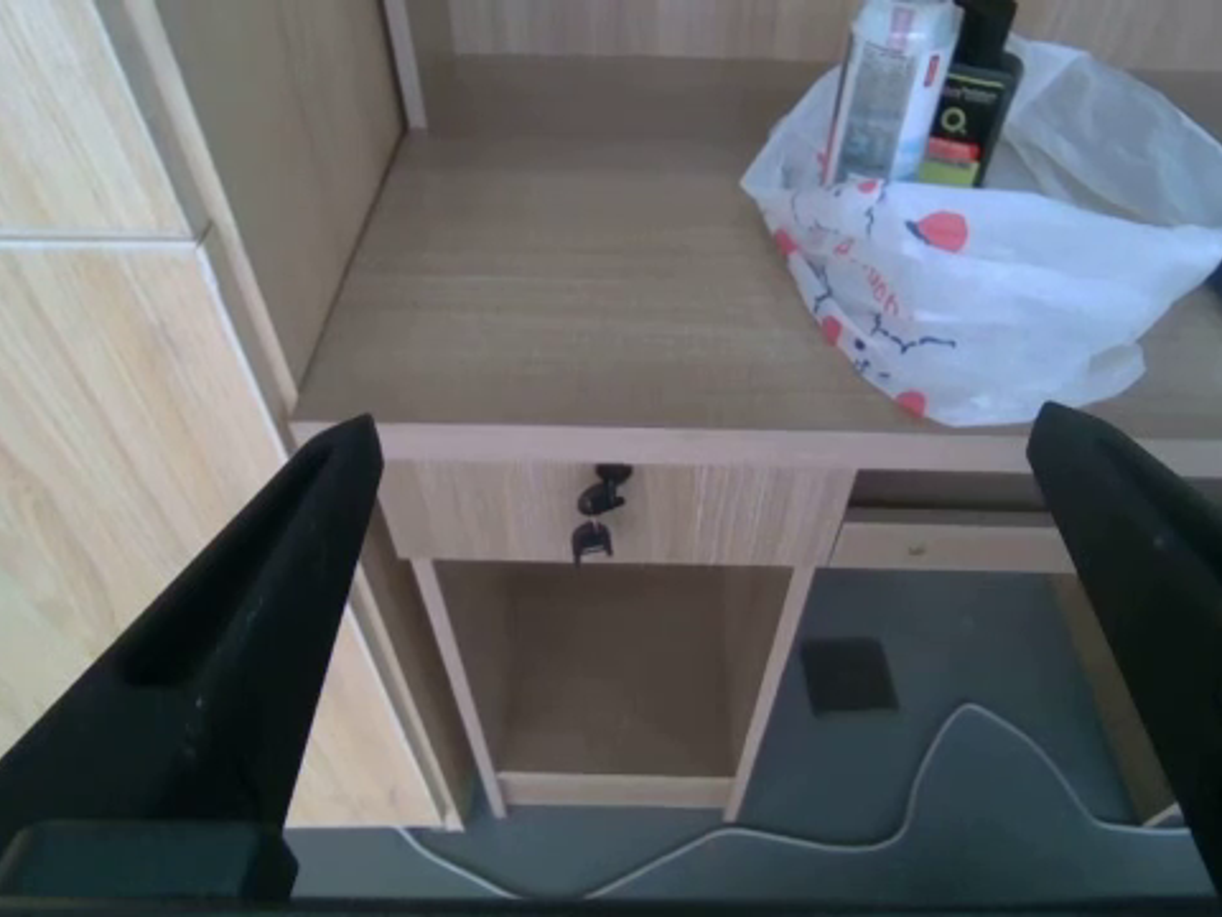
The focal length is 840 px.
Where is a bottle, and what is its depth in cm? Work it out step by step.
Position in the image: (869, 115)
Edges: (842, 81), (937, 102)
Size in pixels = sqrt((937 - 842)^2 + (102 - 81)^2) = 97 px
True size ≈ 5.2 cm
Depth = focal length * true size / size in pixels = 840 * 5.2 / 97 = 45.0 cm
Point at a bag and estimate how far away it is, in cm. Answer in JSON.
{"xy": [989, 291], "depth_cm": 41.3}
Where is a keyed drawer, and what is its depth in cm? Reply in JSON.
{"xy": [474, 510], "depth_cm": 53.3}
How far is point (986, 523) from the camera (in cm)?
54.4
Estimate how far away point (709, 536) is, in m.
0.550
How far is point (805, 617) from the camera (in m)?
1.179
